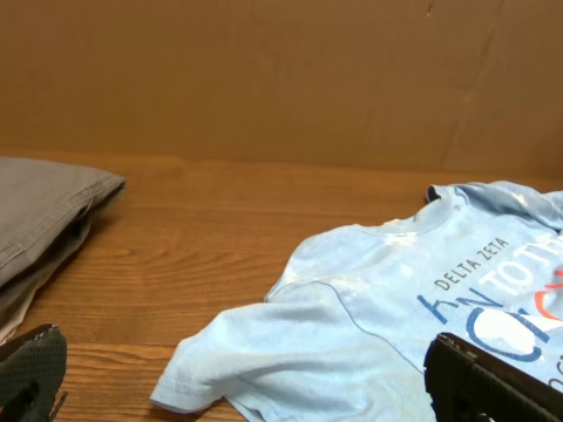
Q1. Can you tell how far the light blue T-shirt near <490, 270> is from the camera?
A1. 399 millimetres

Q2. Side offset from my fingertips to the light blue T-shirt near <490, 270>?
A2. 255 millimetres to the right

